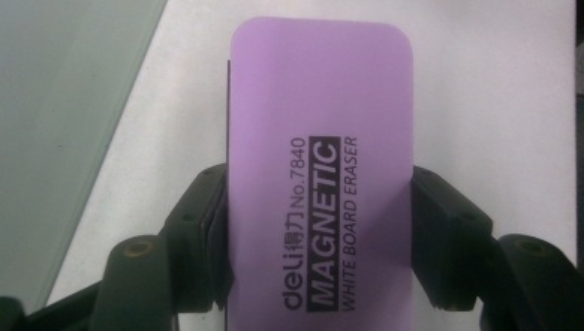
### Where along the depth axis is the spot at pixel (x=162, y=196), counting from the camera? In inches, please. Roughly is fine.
Roughly 5 inches from the viewpoint.

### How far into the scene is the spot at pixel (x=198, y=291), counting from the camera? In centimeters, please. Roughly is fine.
7 centimeters or so.

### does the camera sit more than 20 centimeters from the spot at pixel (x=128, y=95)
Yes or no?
No

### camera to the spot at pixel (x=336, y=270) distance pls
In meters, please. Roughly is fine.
That's 0.08 meters.

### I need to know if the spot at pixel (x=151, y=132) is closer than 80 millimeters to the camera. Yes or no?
No

